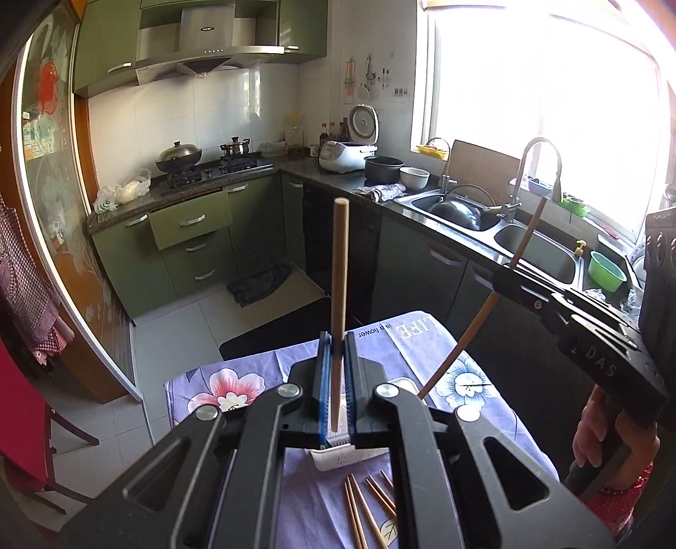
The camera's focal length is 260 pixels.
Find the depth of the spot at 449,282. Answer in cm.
87.3 cm
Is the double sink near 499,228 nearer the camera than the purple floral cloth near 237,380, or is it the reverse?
the purple floral cloth
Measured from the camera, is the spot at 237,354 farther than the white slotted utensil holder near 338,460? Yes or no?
yes
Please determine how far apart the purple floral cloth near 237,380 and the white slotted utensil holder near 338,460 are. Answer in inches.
10.5 in
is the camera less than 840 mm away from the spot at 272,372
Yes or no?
yes
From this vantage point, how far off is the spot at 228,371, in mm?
477 mm
